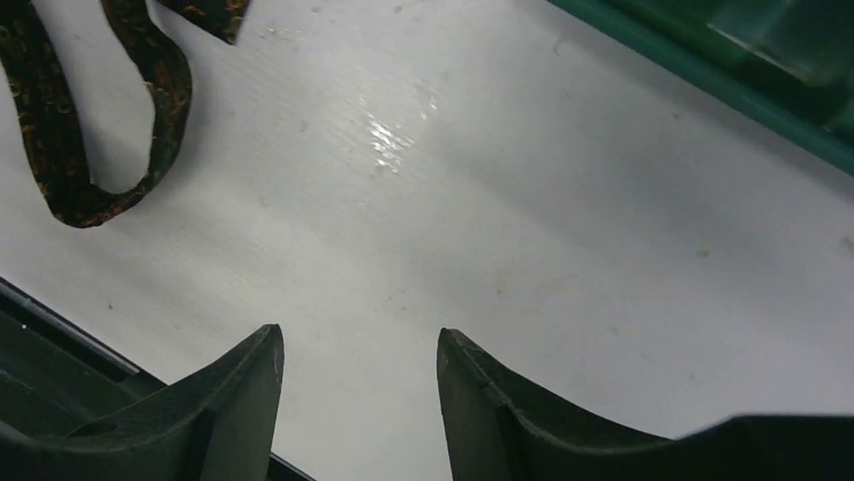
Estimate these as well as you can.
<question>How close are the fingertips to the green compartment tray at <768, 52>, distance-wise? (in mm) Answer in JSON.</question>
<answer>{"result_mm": 179}</answer>
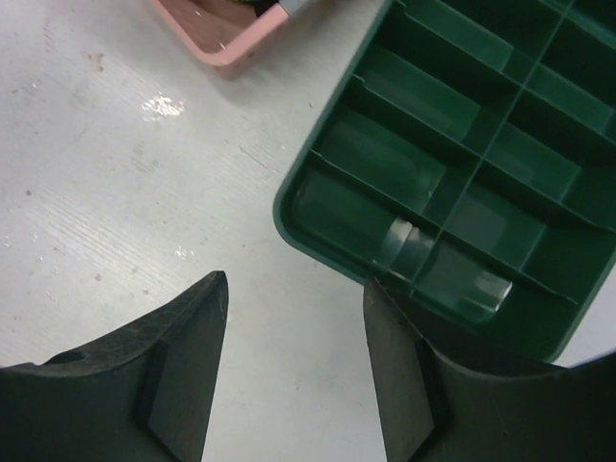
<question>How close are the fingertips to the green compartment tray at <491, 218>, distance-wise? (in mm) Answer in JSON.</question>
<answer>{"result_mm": 286}</answer>
